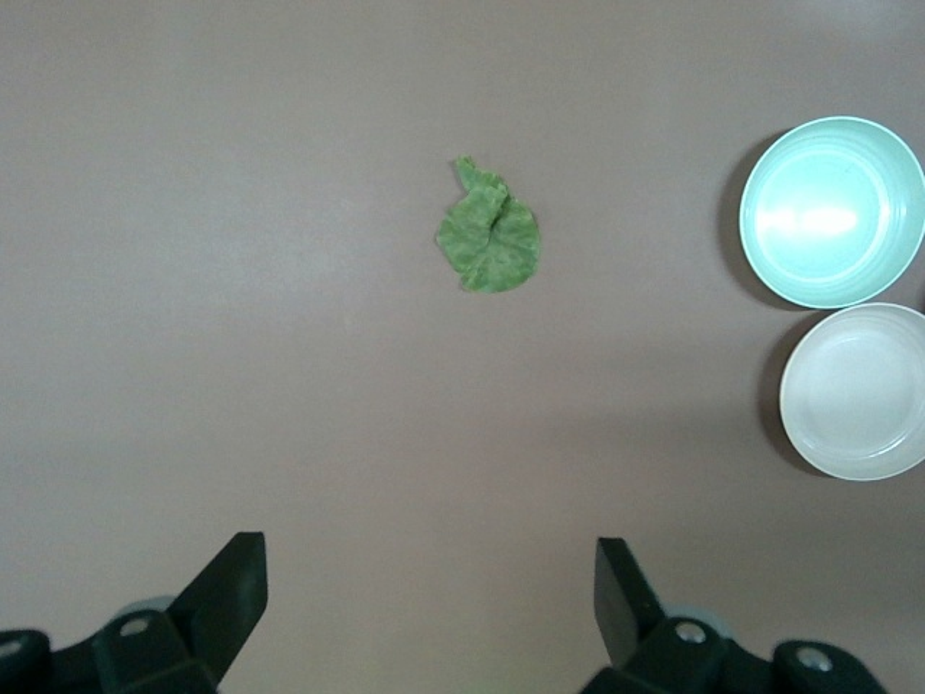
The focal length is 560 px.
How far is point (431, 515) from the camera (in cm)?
65.1
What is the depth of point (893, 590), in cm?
66.1
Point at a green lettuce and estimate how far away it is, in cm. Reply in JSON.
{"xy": [489, 234], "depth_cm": 60.4}
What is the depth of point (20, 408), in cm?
63.8
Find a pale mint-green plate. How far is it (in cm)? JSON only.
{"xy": [833, 198], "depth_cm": 60.5}
